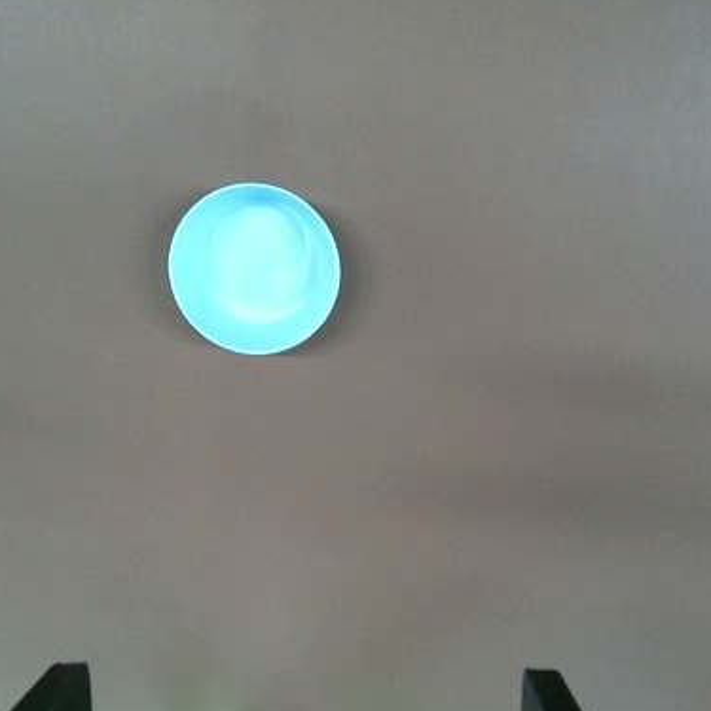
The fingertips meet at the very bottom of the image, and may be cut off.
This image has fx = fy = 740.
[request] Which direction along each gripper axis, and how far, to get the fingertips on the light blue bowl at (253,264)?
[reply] 67 millimeters to the left, then 130 millimeters up, then 412 millimeters forward
